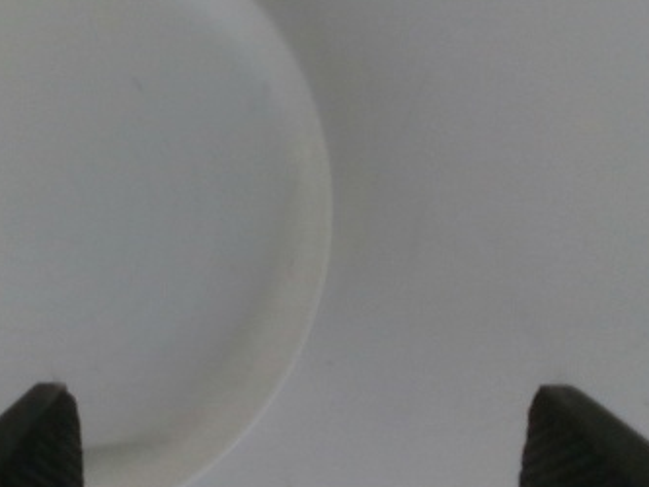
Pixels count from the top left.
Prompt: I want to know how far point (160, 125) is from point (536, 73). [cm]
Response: 11.3 cm

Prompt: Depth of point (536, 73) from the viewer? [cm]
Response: 26.1 cm

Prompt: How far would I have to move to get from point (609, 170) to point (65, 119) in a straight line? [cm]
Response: 16.4 cm

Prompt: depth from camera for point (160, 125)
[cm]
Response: 26.9 cm

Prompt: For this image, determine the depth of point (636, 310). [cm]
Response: 26.0 cm

